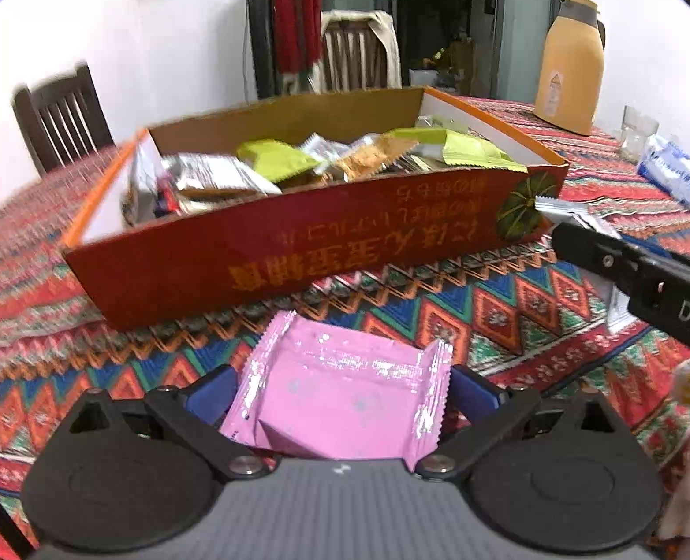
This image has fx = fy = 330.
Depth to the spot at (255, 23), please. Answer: roughly 120.9 cm
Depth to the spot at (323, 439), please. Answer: roughly 11.1 cm
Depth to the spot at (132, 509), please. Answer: roughly 3.7 cm
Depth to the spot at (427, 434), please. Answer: roughly 10.8 cm
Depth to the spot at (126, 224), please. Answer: roughly 19.8 cm
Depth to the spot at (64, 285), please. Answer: roughly 20.7 cm
